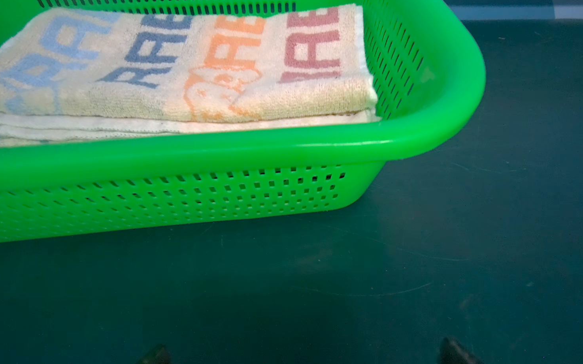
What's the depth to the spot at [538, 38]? Maybe 300 millimetres.
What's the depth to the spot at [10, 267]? Maybe 170 millimetres.
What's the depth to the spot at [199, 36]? Maybe 226 millimetres.
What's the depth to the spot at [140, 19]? Maybe 237 millimetres.
